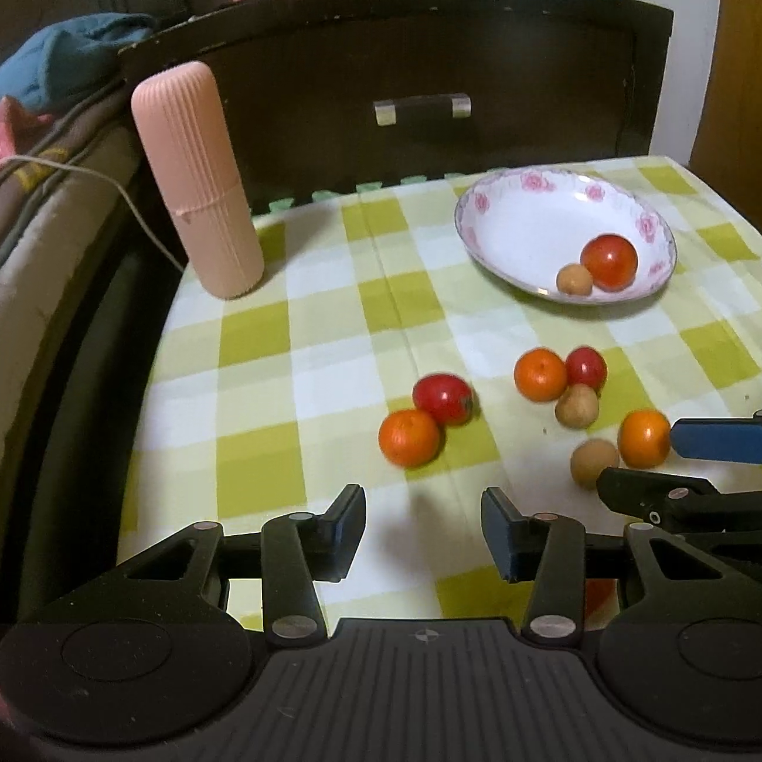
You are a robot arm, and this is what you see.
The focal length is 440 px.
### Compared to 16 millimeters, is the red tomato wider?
yep

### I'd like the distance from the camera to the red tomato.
Its depth is about 236 millimeters.

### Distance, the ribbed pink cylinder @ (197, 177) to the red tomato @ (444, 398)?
Straight line: 211 millimeters.

